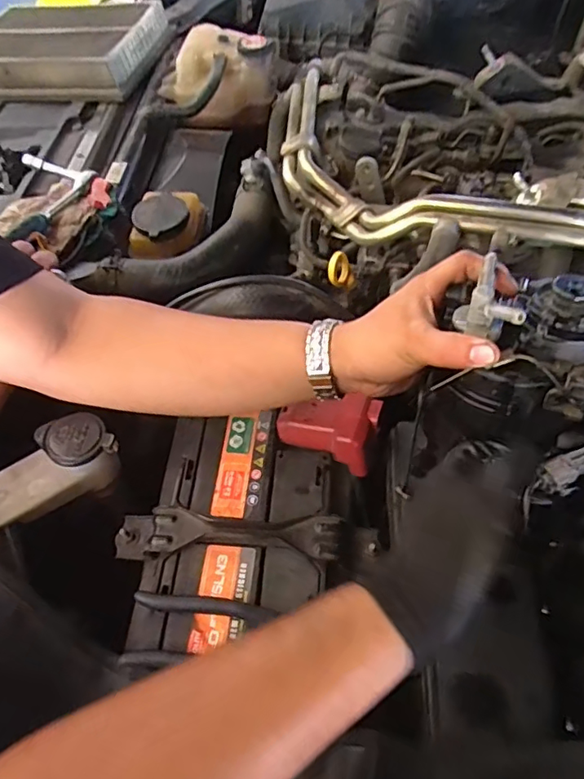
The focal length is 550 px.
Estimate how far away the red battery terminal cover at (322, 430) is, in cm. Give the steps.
Edges: (276, 425), (378, 425)
Real size ~ 9.3 cm
Size in the image = 378 - 276 = 102 px
Depth = focal length * real size / size in the image = 550 * 9.3 / 102 = 50.1 cm
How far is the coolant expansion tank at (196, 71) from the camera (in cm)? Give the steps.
Edges: (158, 89), (276, 89)
Real size ~ 18.9 cm
Size in the image = 276 - 158 = 118 px
Depth = focal length * real size / size in the image = 550 * 18.9 / 118 = 88.1 cm
